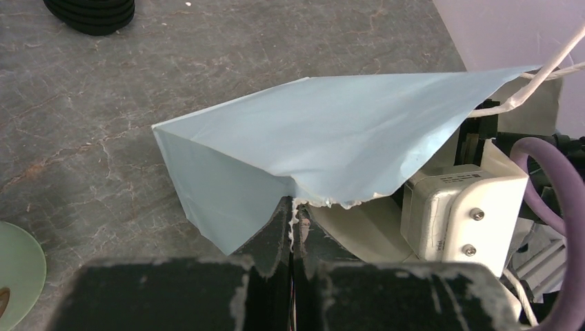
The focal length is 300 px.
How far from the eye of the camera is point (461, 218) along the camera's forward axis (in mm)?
132

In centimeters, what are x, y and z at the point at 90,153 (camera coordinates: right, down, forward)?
(-21.7, -1.4, 31.1)

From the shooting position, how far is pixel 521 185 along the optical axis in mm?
128

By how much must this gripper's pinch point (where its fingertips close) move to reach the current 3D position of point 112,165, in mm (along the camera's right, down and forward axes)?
(-196, -19, 167)

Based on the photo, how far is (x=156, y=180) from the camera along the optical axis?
1.085 ft

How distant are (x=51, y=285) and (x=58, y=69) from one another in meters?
0.224

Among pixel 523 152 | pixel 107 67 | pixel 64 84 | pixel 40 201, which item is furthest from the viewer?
pixel 107 67

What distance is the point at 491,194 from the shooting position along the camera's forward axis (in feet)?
0.421

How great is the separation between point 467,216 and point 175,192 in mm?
294

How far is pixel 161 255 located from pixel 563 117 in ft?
2.584

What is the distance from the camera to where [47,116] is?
304 millimetres

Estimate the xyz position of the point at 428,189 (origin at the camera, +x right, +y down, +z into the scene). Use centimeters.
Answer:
(6.0, 1.1, 13.7)

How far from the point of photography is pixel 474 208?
13.0cm

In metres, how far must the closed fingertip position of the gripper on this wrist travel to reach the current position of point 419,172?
0.069

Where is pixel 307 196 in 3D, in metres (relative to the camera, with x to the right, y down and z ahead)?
(0.004, 0.013, 0.128)

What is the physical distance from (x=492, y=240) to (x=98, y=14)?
0.414 meters

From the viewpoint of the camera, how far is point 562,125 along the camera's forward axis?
0.622 m

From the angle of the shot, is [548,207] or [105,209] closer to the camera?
[548,207]

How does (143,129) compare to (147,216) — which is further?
(143,129)

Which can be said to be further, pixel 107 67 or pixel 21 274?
pixel 107 67

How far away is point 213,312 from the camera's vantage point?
30 millimetres

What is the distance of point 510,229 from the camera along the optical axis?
0.135 metres

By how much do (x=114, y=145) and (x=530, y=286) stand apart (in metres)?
0.728

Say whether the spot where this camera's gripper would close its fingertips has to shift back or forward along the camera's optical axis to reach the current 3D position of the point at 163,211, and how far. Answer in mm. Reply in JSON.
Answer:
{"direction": "forward", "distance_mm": 174}

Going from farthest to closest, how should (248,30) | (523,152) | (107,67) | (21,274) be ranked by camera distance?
(248,30) > (107,67) > (21,274) > (523,152)

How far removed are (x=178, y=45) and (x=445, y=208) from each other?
392 millimetres

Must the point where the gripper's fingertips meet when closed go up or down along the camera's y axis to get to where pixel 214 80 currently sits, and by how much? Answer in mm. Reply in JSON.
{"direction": "up", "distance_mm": 136}
